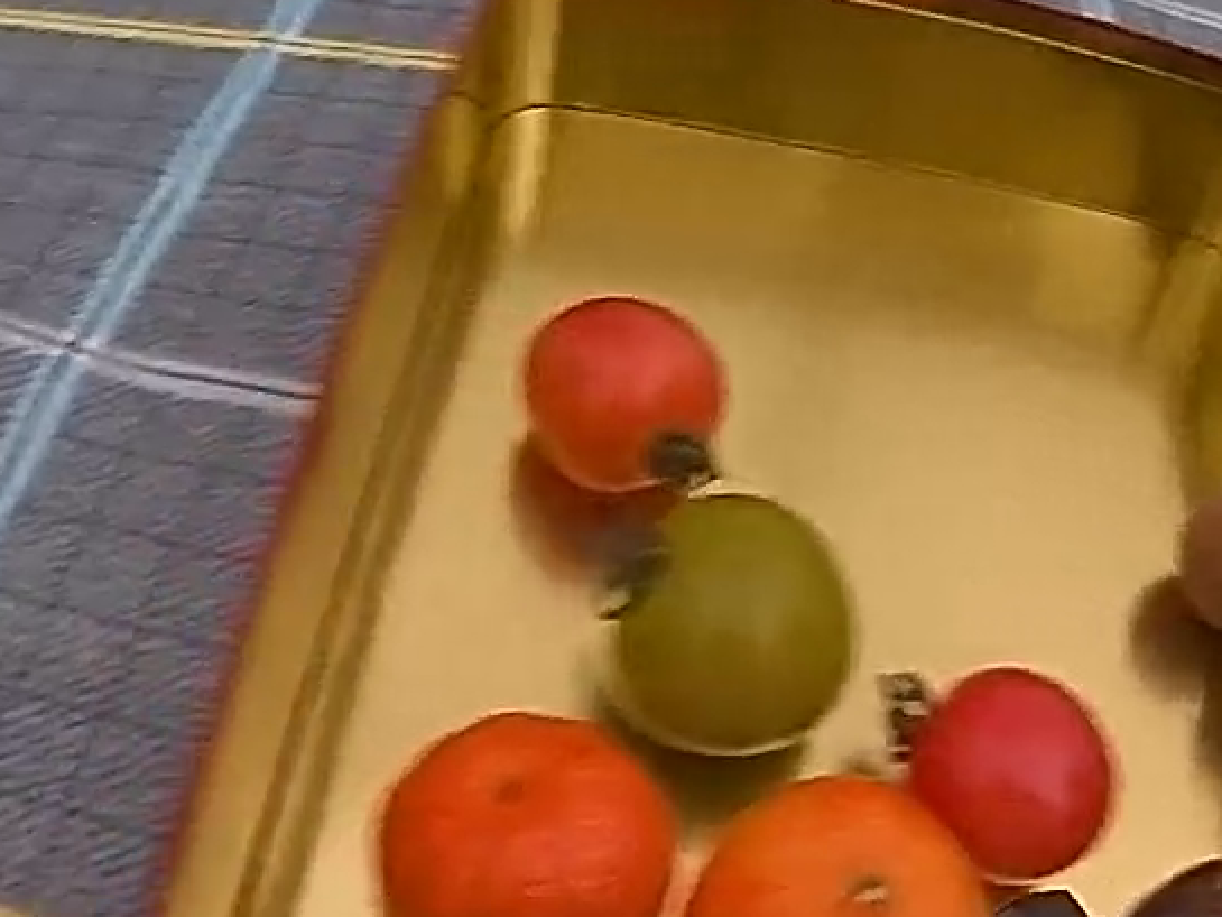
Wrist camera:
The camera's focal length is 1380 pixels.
Operator: Which is nearer to bumping into the bottom border of the picture: the green tomato at <736, 631> or the small red tomato at <624, 388>?
Robot: the green tomato
Operator: If the image is read out row by row starting from the top, is the green tomato at <736, 631> reached after the small red tomato at <624, 388>?
Robot: yes
